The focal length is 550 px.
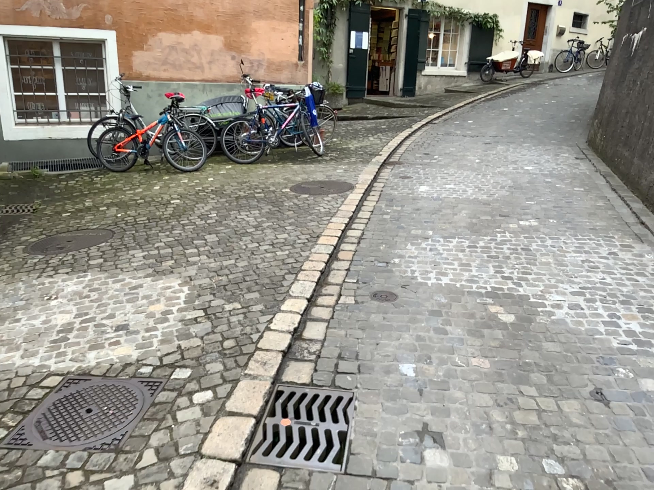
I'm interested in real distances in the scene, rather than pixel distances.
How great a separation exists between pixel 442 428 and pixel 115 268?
8.76 ft

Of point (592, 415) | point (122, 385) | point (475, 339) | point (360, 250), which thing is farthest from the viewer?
point (360, 250)

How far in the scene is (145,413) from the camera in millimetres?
2324

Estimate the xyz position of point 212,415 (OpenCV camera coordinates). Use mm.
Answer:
(-457, 713, 2287)

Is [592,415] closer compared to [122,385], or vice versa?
[592,415]

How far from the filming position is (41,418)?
2.32m

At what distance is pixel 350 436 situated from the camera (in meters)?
2.22

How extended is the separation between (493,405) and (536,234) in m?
2.45

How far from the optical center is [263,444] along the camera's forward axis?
219 centimetres

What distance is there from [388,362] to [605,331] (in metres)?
1.27

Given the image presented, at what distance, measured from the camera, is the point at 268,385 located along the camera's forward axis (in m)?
2.52

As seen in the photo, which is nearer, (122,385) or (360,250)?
(122,385)

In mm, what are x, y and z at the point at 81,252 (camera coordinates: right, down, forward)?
(-1880, 58, 4297)

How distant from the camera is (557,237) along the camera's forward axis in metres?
4.43

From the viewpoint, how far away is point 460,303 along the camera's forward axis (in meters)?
3.33

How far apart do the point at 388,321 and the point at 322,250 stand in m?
1.15

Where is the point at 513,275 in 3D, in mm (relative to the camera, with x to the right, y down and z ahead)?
(1304, 206, 3725)

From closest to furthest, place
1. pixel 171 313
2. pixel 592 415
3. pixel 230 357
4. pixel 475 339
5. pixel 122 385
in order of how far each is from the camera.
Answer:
pixel 592 415 < pixel 122 385 < pixel 230 357 < pixel 475 339 < pixel 171 313

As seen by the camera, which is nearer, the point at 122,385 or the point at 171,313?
the point at 122,385

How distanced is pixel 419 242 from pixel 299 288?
4.22 ft

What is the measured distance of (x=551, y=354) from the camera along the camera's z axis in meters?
2.79

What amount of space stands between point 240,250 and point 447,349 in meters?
1.91

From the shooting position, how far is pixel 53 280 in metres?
3.77
